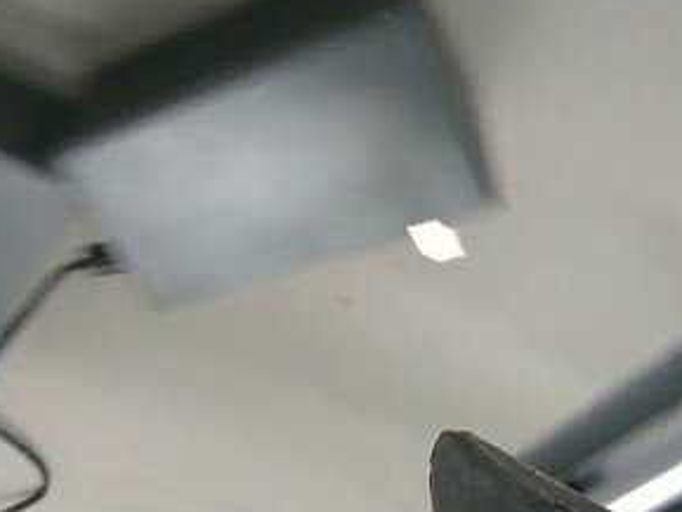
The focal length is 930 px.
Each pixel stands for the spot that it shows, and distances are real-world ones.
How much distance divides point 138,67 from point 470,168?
6.8cm

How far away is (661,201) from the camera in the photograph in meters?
0.216

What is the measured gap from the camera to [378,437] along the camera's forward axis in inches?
10.89

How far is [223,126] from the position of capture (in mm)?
164

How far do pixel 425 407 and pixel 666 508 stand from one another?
85 mm

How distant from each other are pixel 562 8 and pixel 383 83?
45mm

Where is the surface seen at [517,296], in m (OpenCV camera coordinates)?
(0.042, 0.010, 0.236)

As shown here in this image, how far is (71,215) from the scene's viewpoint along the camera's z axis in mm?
215

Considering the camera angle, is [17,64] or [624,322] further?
[624,322]

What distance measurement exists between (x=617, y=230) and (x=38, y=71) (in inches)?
5.22

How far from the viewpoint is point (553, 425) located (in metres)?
0.272

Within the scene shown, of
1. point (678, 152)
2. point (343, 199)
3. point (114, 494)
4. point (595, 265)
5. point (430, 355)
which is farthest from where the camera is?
point (114, 494)

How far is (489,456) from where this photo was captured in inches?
5.18

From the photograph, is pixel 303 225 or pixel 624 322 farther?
pixel 624 322

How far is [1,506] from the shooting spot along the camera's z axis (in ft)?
1.014

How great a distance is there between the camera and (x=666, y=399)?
26.3cm

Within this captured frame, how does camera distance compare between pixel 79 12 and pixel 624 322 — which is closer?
pixel 79 12

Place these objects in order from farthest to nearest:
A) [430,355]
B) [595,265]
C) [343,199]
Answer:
[430,355] → [595,265] → [343,199]

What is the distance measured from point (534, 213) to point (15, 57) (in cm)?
11.9

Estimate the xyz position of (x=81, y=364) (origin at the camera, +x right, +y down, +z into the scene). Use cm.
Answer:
(-7.4, 3.1, 25.5)

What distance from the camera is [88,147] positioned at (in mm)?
167

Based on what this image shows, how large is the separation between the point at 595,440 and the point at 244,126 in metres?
0.162

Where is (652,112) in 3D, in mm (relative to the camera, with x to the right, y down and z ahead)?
(61, -28, 200)
